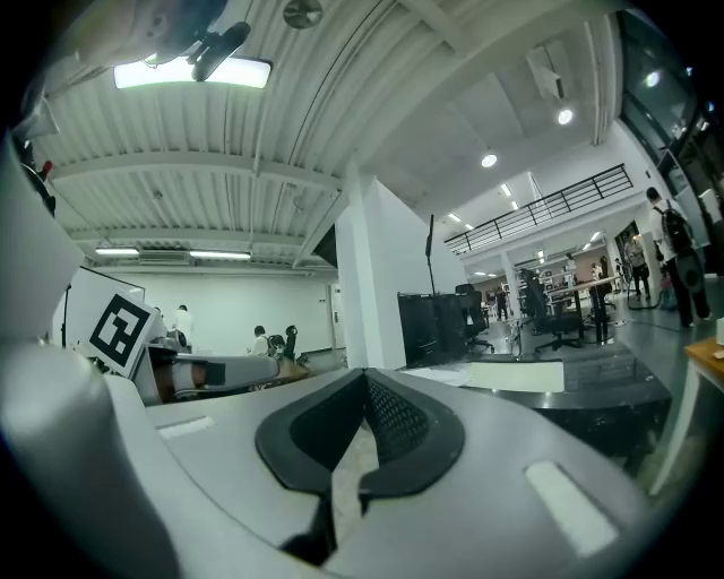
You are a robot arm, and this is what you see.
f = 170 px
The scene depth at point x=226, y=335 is 3.26 m.
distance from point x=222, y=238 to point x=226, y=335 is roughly 2.25 m
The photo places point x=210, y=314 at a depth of 3.15 m.
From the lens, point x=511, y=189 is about 4.72 m away.
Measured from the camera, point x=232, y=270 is 3.53 m away.
